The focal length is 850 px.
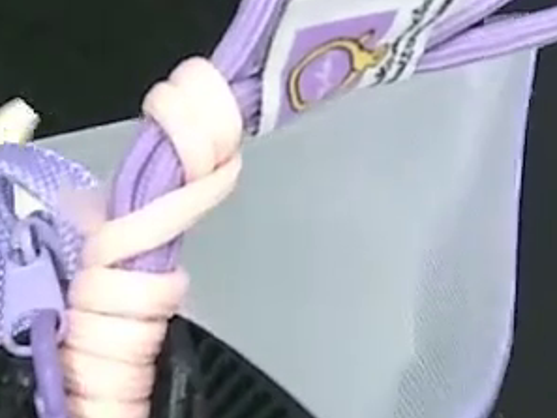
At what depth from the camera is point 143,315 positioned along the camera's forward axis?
0.366 feet

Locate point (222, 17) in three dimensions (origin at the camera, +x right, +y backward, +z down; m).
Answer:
(-0.018, -0.265, -0.059)

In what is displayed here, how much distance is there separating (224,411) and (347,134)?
0.190 metres

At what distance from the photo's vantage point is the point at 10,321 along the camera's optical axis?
11.5 centimetres

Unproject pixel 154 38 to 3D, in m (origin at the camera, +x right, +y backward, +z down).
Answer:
(-0.037, -0.253, -0.051)

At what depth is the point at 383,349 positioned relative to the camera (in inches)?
11.00

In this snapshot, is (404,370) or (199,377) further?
(404,370)

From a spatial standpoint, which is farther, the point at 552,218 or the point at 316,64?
the point at 552,218

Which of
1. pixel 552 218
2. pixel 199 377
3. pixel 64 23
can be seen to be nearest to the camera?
pixel 199 377

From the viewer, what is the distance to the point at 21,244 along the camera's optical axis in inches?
4.81

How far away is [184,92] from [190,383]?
0.129ft

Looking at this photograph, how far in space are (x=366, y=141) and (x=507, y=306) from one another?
0.084m

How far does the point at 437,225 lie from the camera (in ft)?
0.999

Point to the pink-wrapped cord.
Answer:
[149,231]

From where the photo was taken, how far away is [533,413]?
325mm

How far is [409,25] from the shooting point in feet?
0.420

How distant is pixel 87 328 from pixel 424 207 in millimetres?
206

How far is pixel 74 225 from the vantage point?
0.117m
